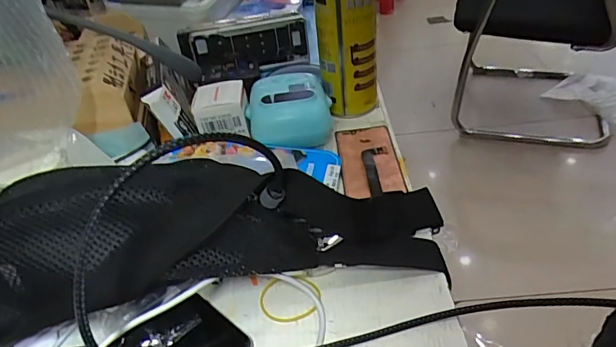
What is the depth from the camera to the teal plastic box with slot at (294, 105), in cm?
51.9
